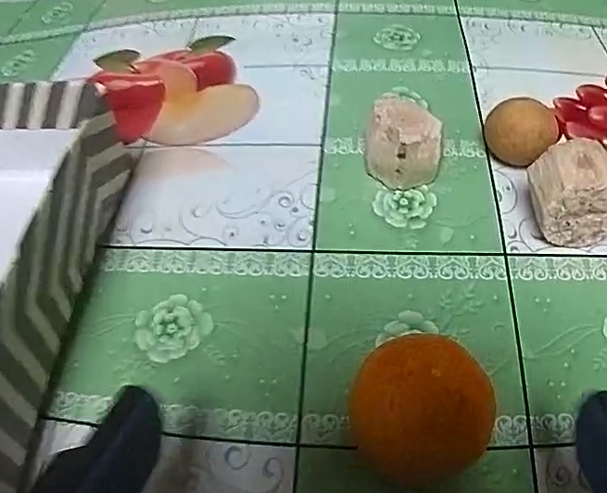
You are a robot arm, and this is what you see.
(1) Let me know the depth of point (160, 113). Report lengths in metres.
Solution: About 0.222 metres from the camera.
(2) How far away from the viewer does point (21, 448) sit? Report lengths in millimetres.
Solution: The depth is 126 millimetres.
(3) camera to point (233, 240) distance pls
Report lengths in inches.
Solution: Looks like 7.0 inches.
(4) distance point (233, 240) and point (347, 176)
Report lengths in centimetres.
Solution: roughly 4.4 centimetres
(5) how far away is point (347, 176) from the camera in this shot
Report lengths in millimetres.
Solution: Roughly 190 millimetres.
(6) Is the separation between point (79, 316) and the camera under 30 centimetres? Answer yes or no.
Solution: Yes
